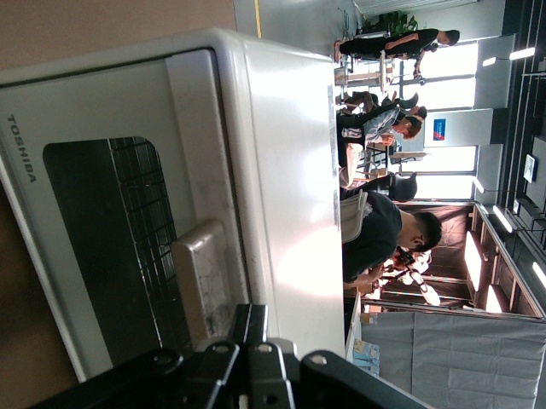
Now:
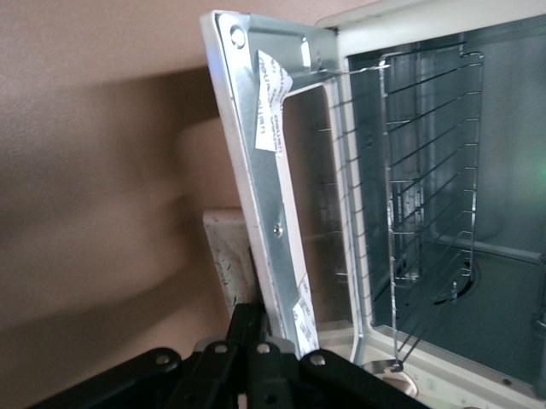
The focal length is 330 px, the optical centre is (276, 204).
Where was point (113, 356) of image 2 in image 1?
out of view
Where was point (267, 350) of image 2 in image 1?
on the gripper
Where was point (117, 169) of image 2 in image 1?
out of view
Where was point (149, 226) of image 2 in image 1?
out of view
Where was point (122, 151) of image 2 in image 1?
out of view
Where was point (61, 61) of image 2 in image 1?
out of view
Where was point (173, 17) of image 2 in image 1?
out of view
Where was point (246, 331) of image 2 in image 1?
on the gripper
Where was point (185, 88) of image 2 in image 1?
out of view
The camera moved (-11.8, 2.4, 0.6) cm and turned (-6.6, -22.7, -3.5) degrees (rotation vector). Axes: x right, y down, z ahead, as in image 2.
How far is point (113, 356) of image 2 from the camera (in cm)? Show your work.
Match in image 1: out of view, so can't triangulate
Depth ≈ 19.1 cm
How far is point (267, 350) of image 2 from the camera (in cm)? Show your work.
Match in image 1: it moves with the camera, so can't triangulate
Depth ≈ 10.6 cm
